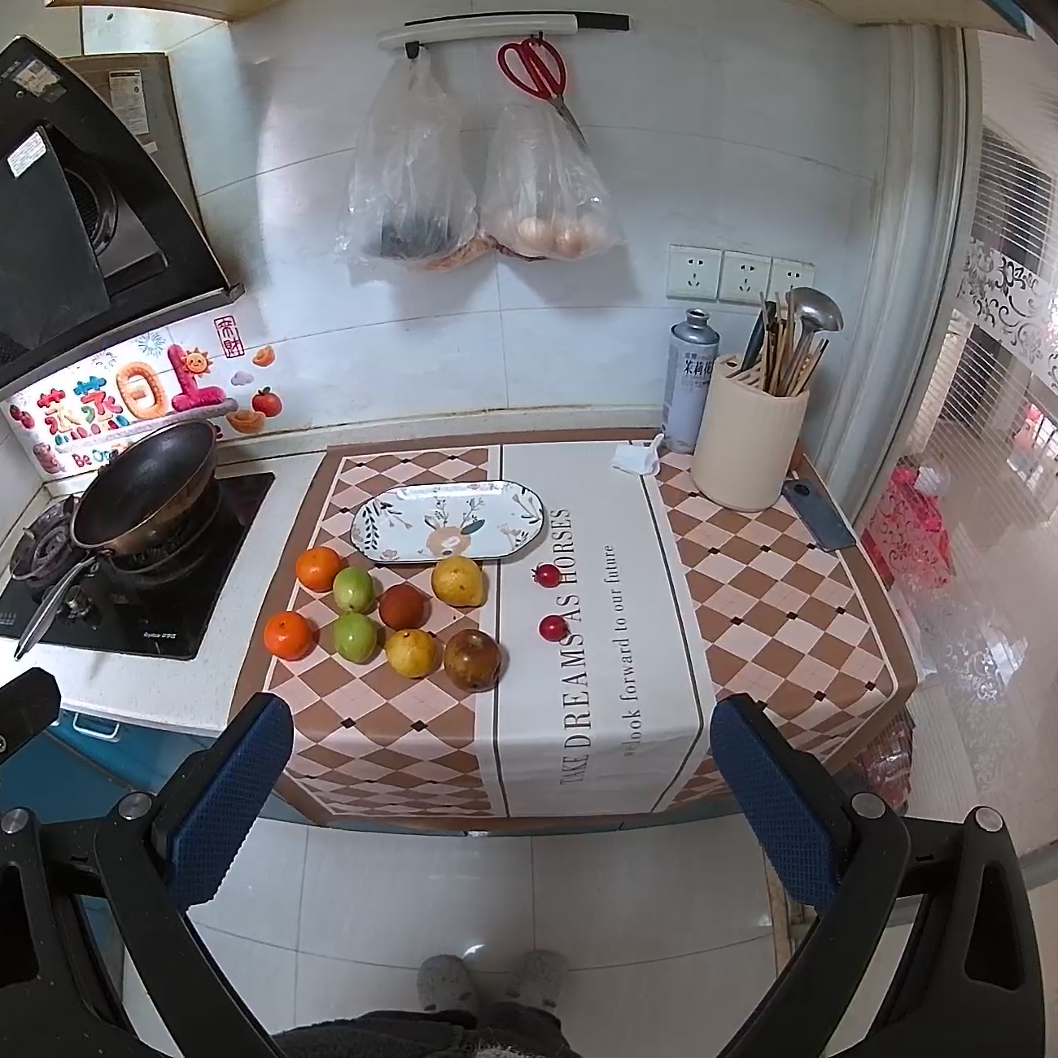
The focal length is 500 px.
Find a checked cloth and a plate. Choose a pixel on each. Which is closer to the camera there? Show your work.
Checked cloth: pixel (383, 733), depth ≈ 51.8 cm
Plate: pixel (448, 522), depth ≈ 72.9 cm
Compare the depths: 51.8 < 72.9
Closer: checked cloth
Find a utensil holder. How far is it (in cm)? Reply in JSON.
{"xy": [745, 444], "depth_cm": 63.0}
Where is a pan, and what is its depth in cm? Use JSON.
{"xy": [147, 489], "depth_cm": 75.3}
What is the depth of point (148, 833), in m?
0.059
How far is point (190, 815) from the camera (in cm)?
6.6
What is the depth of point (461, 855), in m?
1.076
